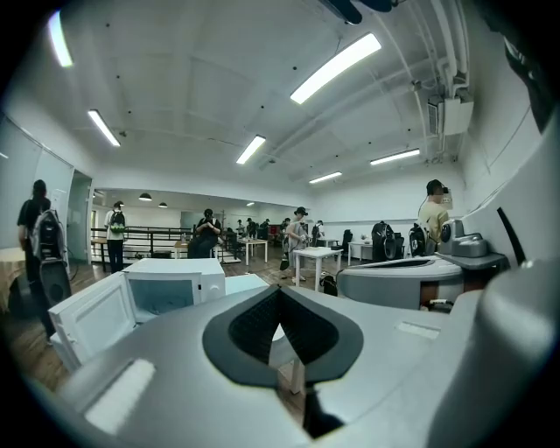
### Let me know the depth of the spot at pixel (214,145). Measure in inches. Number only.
130.0

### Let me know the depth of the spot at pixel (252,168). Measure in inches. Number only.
175.4

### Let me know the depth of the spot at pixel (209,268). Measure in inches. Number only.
21.3

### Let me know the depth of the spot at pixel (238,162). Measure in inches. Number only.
116.6

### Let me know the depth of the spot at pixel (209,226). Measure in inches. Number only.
107.0

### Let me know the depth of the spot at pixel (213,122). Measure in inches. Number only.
95.7

